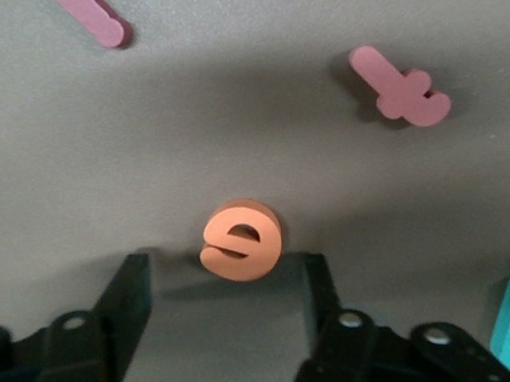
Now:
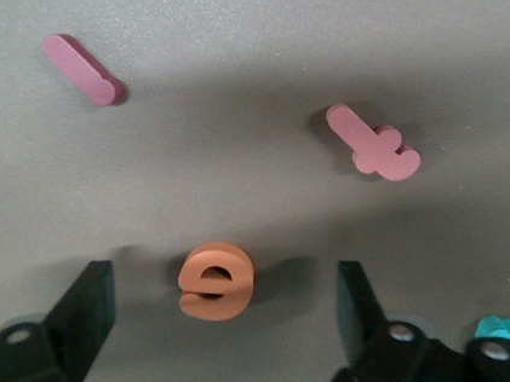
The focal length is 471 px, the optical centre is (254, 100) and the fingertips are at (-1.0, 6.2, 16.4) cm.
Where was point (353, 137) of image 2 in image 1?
[378, 80]
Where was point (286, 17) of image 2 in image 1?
out of view
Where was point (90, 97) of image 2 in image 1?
[97, 38]
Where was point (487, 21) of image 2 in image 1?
out of view
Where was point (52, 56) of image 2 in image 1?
out of view
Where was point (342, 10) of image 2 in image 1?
out of view
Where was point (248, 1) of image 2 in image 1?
out of view
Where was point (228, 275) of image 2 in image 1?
[256, 233]
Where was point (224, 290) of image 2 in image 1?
[251, 250]
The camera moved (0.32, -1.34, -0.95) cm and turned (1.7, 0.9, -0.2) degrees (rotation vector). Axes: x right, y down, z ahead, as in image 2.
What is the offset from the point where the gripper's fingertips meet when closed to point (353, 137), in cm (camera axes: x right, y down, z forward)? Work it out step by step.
Same point in image 1: (378, 80)
Lens distortion: small
Corrected for the turn = (378, 80) rotated by (-1.7, -0.9, 0.2) degrees = (370, 94)
Parallax in y = 94 - 137 = -43 px
Pixels from centre = 94 - 100 = -6 px
Depth = (focal length · move down - pixels from centre · move ahead) / parallax = (471 · (-1.34) - (-6) · (-0.95)) / (-43) = (-631.14 - 5.7) / (-43) = -636.84 / (-43) = 14.8 cm
Right of the camera = (x - centre x) · depth / focal length = (353 - 254) · 14.8 / 471 = 3.1 cm
Down from the camera = (y - centre y) · depth / focal length = (137 - 100) · 14.8 / 471 = 1.2 cm
Offset = (right, down, depth) - fingertips = (3.1, 1.2, 14.8) - (-1.0, 6.2, 16.4) = (4.1, -5.0, -1.6) cm
Would the fingertips close on that exact spot? no
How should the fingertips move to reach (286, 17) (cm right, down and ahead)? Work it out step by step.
Same point in image 1: out of view, so can't triangulate
Depth ≈ 15.1 cm
Right of the camera = (x - centre x) · depth / focal length = (286 - 254) · 15.1 / 471 = 1.0 cm
Down from the camera = (y - centre y) · depth / focal length = (17 - 100) · 15.1 / 471 = -2.7 cm
Offset = (right, down, depth) - fingertips = (1.0, -2.7, 15.1) - (-1.0, 6.2, 16.4) = (2.0, -8.9, -1.3) cm
Would the fingertips close on that exact spot? no
